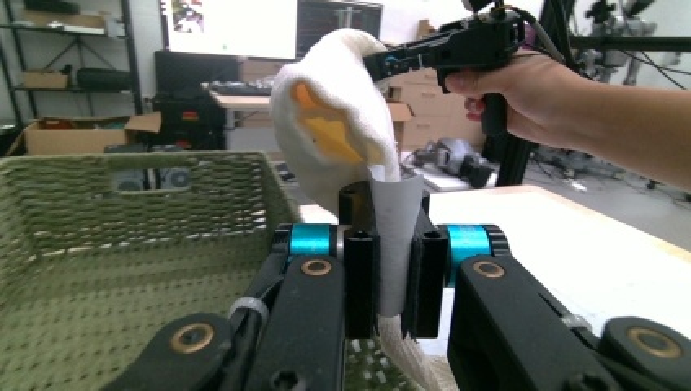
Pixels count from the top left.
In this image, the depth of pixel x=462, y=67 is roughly 32.5 centimeters.
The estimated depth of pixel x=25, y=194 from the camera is 35.9 centimeters.
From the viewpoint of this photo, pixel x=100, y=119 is 243.2 centimeters away.
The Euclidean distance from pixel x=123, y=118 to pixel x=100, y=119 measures 15.6 centimeters.
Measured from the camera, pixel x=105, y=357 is 28.4 centimeters away.
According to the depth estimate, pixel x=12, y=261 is 33.6 centimeters from the camera.
